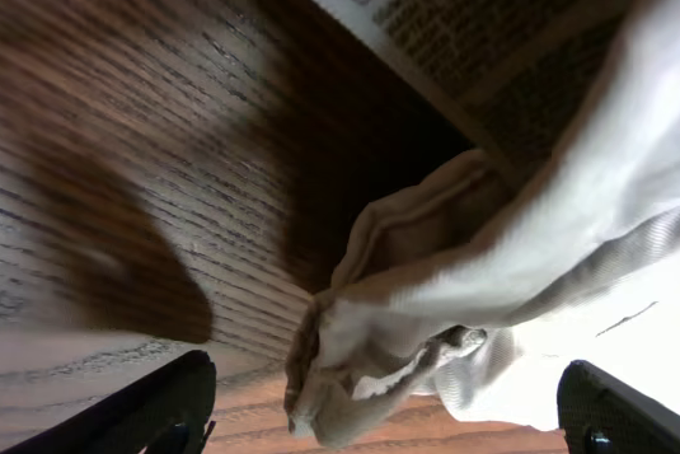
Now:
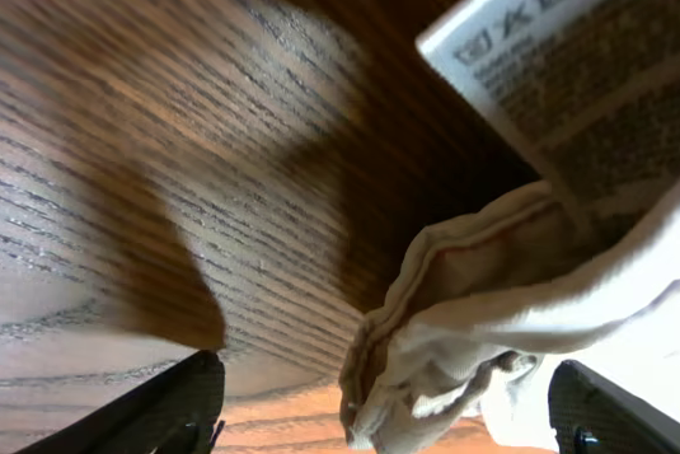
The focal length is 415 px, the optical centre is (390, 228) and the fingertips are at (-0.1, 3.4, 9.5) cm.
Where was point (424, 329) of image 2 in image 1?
[349, 306]
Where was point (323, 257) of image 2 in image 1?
[263, 237]
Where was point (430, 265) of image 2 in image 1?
[375, 243]
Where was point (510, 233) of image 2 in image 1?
[453, 204]
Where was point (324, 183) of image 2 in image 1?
[256, 157]
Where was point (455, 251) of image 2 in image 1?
[399, 227]
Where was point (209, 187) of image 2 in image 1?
[127, 165]
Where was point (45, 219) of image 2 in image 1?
out of view
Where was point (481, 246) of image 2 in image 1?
[424, 220]
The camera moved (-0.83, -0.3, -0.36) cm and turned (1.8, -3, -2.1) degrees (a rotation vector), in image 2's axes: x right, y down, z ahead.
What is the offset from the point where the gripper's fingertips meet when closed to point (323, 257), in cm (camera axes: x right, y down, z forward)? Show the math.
Same point in image 1: (263, 237)
Lens distortion: small
Corrected for the turn = (263, 237) rotated by (-1.8, 3, 2.1) degrees = (286, 246)
Disparity in x = 286 - 323 = -37 px
Pixels from centre = 286 - 390 = -104 px
Depth = (focal length * move right - pixels from centre * move ahead) / disparity = (415 * (-0.83) - (-104) * (-0.36)) / (-37) = (-344.45 - 37.44) / (-37) = -381.89 / (-37) = 10.3 cm
Right of the camera = (x - centre x) * depth / focal length = (323 - 390) * 10.3 / 415 = -1.7 cm
Down from the camera = (y - centre y) * depth / focal length = (257 - 228) * 10.3 / 415 = 0.7 cm
Offset = (right, down, depth) - fingertips = (-1.7, 0.7, 10.3) - (-0.1, 3.4, 9.5) = (-1.6, -2.7, 0.8) cm
Between the fingers? no
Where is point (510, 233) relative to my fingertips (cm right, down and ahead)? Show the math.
Same point in image 1: (453, 204)
Lens distortion: small
Corrected for the turn = (453, 204) rotated by (-1.8, 3, 2.1) degrees = (476, 220)
Disparity in x = 476 - 510 = -34 px
Pixels from centre = 476 - 390 = 86 px
Depth = (focal length * move right - pixels from centre * move ahead) / disparity = (415 * (-0.83) - 86 * (-0.36)) / (-34) = (-344.45 - (-30.96)) / (-34) = -313.49 / (-34) = 9.2 cm
Right of the camera = (x - centre x) * depth / focal length = (510 - 390) * 9.2 / 415 = 2.7 cm
Down from the camera = (y - centre y) * depth / focal length = (233 - 228) * 9.2 / 415 = 0.1 cm
Offset = (right, down, depth) - fingertips = (2.7, 0.1, 9.2) - (-0.1, 3.4, 9.5) = (2.8, -3.3, -0.3) cm
Between the fingers? no
